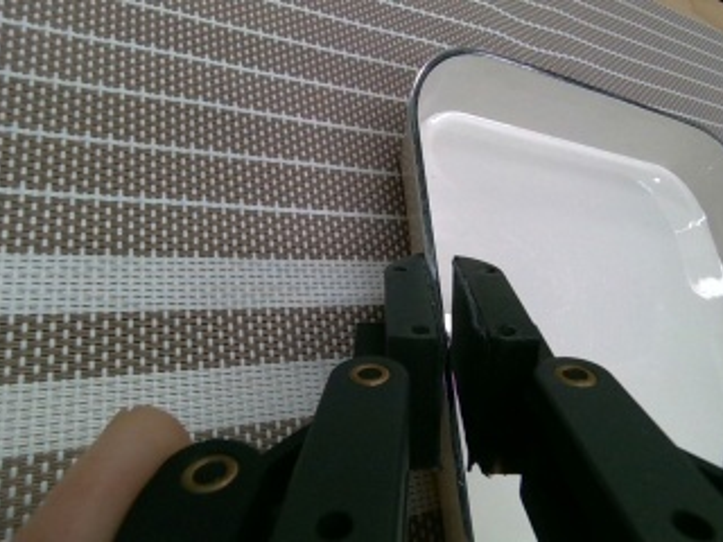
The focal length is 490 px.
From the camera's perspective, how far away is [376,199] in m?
0.127

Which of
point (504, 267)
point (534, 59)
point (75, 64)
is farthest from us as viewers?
point (534, 59)

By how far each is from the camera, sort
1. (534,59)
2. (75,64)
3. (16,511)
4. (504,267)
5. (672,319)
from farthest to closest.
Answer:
(534,59) > (672,319) > (504,267) > (75,64) > (16,511)

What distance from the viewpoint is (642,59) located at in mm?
221

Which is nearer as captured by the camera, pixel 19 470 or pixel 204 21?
pixel 19 470

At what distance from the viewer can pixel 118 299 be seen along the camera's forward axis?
0.309 ft

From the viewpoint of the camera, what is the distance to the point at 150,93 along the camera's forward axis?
11.2 centimetres

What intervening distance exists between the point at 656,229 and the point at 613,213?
22 mm

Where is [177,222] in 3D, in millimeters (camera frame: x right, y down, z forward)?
(-38, -10, 104)

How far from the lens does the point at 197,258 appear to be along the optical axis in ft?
0.338

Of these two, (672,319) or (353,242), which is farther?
(672,319)

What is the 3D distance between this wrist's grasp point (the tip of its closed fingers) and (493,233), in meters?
0.035

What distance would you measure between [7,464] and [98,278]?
0.032 metres

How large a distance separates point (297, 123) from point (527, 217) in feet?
0.239

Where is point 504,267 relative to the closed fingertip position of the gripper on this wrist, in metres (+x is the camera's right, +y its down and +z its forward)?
(0.021, -0.008, 0.020)

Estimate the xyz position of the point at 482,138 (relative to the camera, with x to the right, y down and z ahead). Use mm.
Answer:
(38, -41, 150)

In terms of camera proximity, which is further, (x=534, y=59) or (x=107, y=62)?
(x=534, y=59)

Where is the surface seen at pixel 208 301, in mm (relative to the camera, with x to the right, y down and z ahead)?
(-30, 6, 101)

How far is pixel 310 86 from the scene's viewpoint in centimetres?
13.1

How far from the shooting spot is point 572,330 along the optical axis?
13.5 cm

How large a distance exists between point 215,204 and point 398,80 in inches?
2.77

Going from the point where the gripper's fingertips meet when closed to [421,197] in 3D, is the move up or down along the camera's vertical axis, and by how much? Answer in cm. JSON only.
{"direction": "up", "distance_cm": 2.3}

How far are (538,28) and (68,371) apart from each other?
19.7cm

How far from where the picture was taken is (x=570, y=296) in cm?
14.0

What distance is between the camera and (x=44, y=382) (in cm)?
8.5

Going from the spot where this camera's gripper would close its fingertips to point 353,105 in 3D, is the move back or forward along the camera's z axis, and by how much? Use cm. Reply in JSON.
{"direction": "forward", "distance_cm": 2.3}

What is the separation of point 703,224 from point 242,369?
0.180 metres
